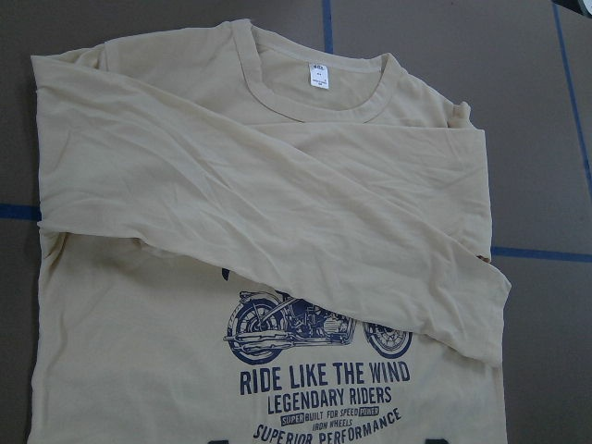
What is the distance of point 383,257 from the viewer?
400 millimetres

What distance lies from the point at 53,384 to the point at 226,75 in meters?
0.275

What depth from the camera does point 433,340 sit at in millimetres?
405

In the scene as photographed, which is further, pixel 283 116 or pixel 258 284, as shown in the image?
pixel 283 116

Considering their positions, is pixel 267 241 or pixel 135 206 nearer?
pixel 135 206

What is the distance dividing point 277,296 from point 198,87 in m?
0.190

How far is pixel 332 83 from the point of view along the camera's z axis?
1.412 ft

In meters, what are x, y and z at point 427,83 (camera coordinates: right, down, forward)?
(0.150, -0.161, 0.492)

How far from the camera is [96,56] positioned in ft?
1.116

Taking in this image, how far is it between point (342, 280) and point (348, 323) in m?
0.037

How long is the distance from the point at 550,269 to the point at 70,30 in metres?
0.543

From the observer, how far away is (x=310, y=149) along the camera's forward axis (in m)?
0.400

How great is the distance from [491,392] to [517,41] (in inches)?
18.28

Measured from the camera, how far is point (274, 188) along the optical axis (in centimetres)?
37.1

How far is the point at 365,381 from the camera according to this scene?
36.4cm

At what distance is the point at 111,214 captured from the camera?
0.305m

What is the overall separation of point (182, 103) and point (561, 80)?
1.804ft

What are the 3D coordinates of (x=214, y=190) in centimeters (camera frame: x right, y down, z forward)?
(-6.6, -2.8, 34.4)

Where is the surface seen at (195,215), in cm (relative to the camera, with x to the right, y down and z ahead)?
(-7.7, -0.7, 32.8)

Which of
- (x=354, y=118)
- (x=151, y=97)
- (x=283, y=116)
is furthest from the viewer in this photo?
(x=354, y=118)

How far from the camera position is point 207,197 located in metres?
0.339

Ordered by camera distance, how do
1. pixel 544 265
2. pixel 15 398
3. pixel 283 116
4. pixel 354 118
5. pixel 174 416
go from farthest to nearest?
1. pixel 544 265
2. pixel 354 118
3. pixel 283 116
4. pixel 174 416
5. pixel 15 398

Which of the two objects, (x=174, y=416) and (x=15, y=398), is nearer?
(x=15, y=398)
